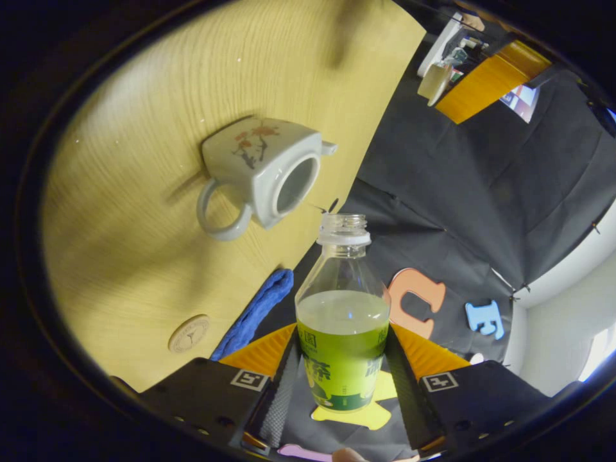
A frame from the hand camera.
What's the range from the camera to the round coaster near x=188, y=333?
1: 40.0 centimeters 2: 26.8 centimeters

2: 26.8 centimeters

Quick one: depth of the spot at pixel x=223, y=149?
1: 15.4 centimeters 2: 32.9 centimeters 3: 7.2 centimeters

1: 15.4 centimeters

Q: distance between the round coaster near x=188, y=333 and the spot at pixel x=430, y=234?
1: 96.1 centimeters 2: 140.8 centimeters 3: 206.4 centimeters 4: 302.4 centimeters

1: 96.1 centimeters

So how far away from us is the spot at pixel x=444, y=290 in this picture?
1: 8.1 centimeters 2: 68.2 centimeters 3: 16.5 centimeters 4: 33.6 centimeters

2: 68.2 centimeters

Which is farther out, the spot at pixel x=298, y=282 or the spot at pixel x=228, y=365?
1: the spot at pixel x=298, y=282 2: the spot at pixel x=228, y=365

1: the spot at pixel x=298, y=282

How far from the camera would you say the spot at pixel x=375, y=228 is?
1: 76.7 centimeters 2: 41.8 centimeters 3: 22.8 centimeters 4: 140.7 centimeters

1: 76.7 centimeters

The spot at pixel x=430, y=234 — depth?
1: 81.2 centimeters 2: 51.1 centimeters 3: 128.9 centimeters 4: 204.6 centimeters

1: 81.2 centimeters

